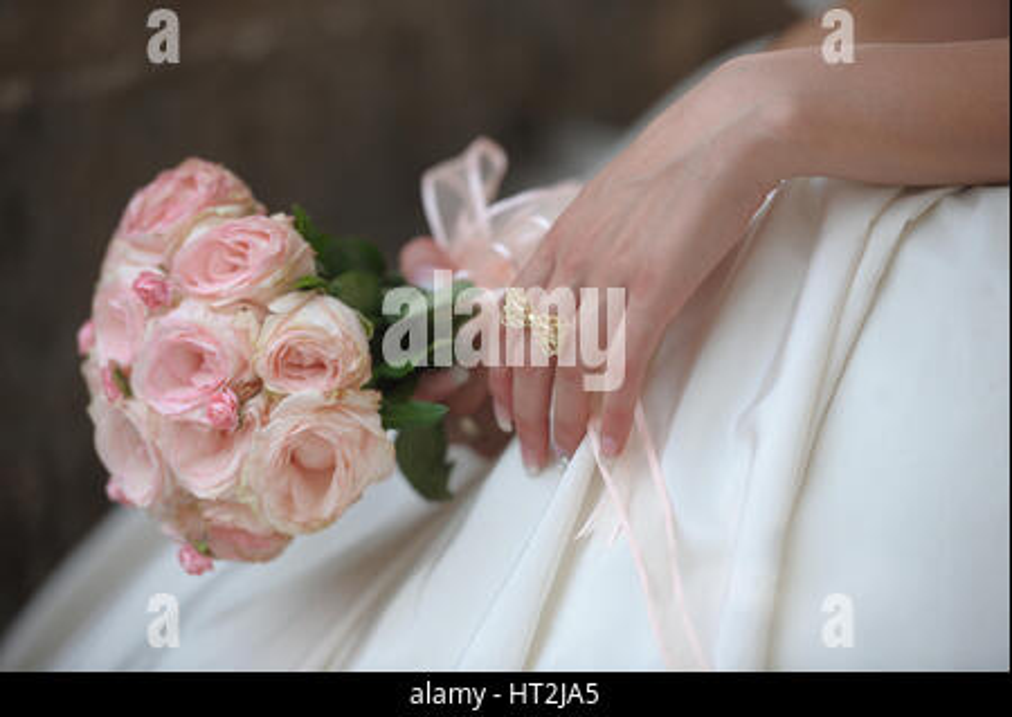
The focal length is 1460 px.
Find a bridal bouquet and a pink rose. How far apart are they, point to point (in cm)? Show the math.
Bridal bouquet: at (246, 371), depth ≈ 60.5 cm
Pink rose: at (318, 459), depth ≈ 61.4 cm
Offset across the image ≈ 4.7 cm
Depth offset = 61.4 − 60.5 = 0.9 cm
Straight-line distance = √(offset across the image² + depth offset²) = √(4.7² + 0.9²) = 4.8 cm
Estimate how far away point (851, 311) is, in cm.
57.5
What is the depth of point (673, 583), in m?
0.56
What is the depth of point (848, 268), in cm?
57.9
